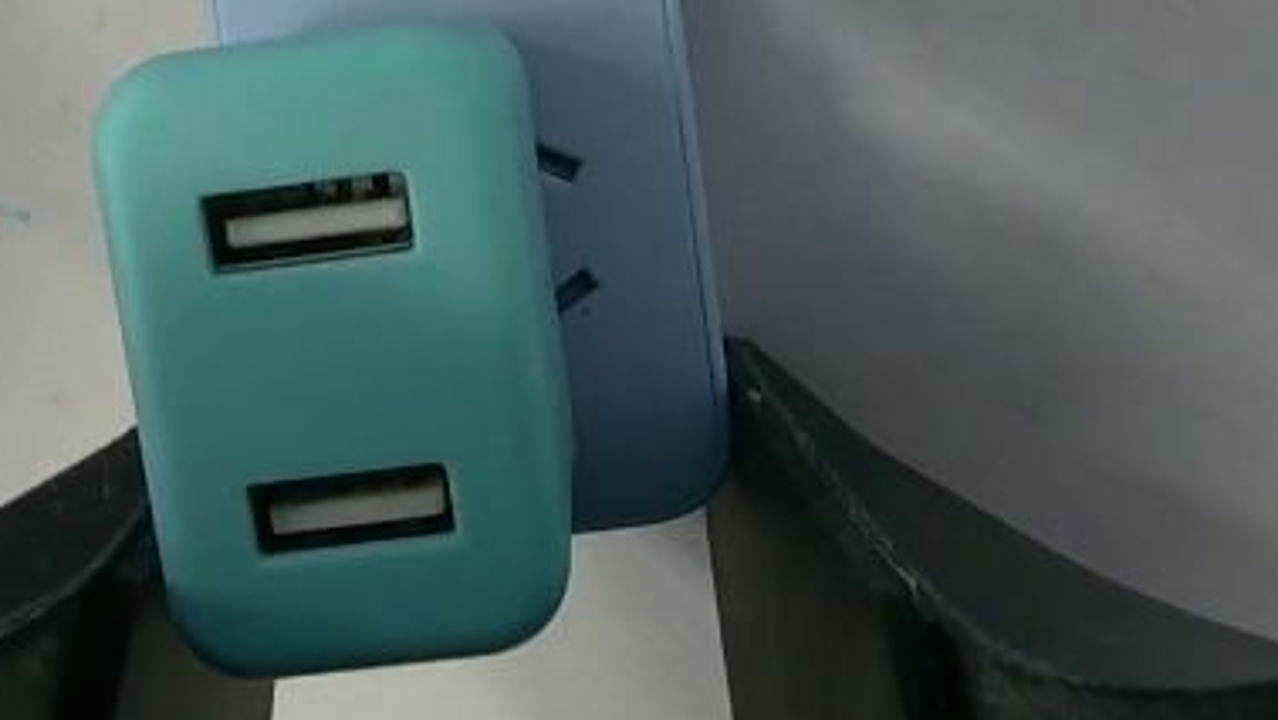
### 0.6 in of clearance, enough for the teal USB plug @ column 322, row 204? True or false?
false

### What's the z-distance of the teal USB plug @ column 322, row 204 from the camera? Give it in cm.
9.4

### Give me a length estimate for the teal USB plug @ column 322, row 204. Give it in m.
0.045

